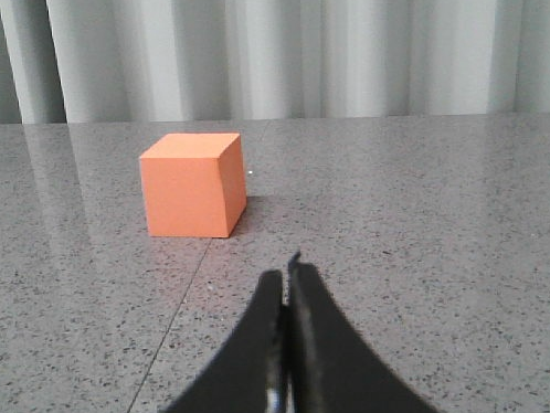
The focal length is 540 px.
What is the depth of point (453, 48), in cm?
67.3
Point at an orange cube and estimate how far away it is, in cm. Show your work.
Location: (192, 183)
Edges: (141, 185), (245, 185)
Apparent size = 245 − 141 = 104 px
Actual size ≈ 8.1 cm
Distance from the camera = focal length × actual size / apparent size = 540 × 8.1 / 104 = 42.1 cm
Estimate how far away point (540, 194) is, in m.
0.438
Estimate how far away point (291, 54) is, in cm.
68.8
